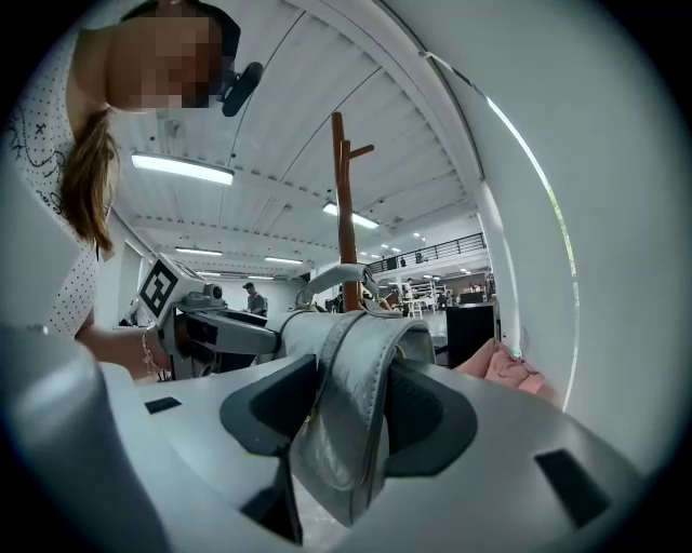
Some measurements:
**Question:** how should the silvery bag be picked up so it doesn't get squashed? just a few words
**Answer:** lift it by its top handle

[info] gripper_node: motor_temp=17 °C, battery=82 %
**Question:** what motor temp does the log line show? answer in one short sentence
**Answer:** the motor temp is 17 °c.

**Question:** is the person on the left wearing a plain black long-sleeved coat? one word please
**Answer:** no

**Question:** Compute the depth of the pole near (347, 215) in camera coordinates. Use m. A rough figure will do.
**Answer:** 0.3

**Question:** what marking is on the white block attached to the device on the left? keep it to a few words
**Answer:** a black and white square marker

